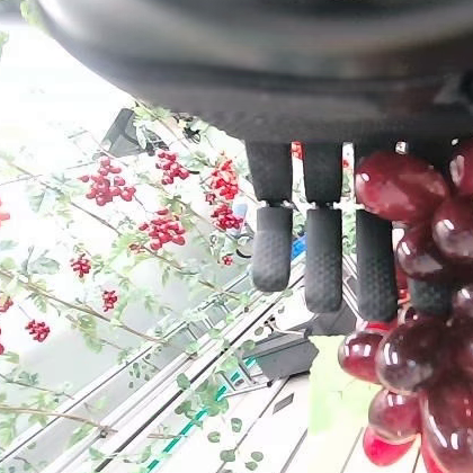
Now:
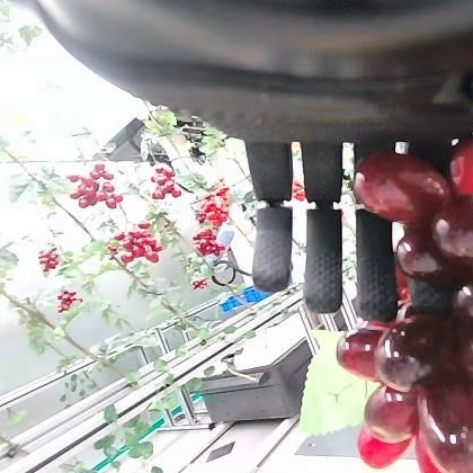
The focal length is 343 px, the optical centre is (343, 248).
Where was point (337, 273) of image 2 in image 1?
on the gripper
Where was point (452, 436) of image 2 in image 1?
moved
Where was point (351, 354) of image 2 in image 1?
on the gripper
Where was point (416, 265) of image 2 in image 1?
on the gripper
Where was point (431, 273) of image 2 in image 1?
on the gripper
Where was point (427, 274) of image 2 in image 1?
on the gripper
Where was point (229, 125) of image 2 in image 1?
on the gripper
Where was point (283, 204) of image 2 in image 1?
on the gripper
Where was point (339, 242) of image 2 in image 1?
on the gripper
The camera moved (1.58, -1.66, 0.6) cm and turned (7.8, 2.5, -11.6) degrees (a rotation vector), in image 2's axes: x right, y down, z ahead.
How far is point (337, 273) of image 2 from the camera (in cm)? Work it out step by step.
In image 1: it moves with the camera, so can't triangulate
Depth ≈ 12.9 cm
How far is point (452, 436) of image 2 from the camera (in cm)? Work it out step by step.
In image 1: it moved, so can't triangulate
Depth ≈ 9.1 cm
